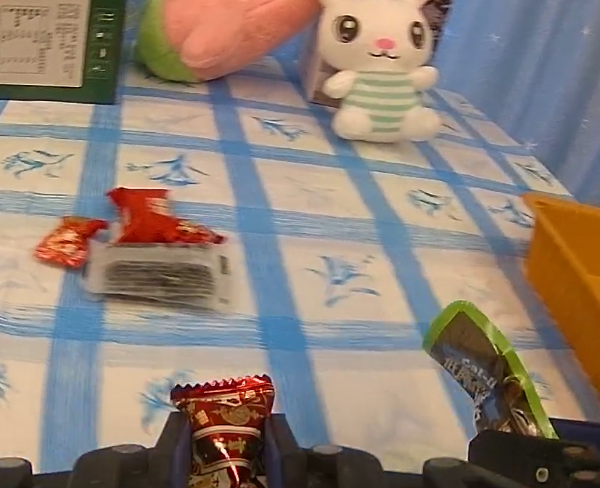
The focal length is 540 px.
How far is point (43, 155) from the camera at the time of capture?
0.41 meters

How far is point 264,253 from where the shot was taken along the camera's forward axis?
15.28 inches

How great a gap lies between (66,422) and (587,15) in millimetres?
958

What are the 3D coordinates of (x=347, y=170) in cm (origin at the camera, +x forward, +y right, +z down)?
(52.3, 4.7, -7.2)

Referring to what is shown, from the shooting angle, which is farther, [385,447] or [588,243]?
[588,243]

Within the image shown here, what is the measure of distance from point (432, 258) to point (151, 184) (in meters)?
0.24

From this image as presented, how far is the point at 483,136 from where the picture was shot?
2.416 feet

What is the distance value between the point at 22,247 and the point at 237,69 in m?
0.37

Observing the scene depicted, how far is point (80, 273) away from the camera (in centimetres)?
32.2

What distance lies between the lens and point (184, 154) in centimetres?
46.5

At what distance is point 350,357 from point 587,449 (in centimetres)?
19.2

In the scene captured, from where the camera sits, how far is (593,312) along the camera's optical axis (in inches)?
14.38

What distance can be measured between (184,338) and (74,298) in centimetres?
7.2

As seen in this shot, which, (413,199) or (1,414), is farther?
(413,199)

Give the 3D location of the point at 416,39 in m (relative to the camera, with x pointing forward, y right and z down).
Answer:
(0.537, 0.126, -0.216)

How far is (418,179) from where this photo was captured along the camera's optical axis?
552 mm

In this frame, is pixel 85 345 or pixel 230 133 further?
pixel 230 133

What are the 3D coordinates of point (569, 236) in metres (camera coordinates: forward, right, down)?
(0.476, 0.260, -0.012)

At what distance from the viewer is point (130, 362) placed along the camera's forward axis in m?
0.28

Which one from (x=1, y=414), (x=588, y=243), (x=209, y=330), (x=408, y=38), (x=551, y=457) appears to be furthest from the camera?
(x=408, y=38)

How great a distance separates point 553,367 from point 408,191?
0.726ft

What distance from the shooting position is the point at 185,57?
523 mm

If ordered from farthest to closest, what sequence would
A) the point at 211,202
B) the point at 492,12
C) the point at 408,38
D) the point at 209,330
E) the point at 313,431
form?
the point at 492,12 → the point at 408,38 → the point at 211,202 → the point at 209,330 → the point at 313,431
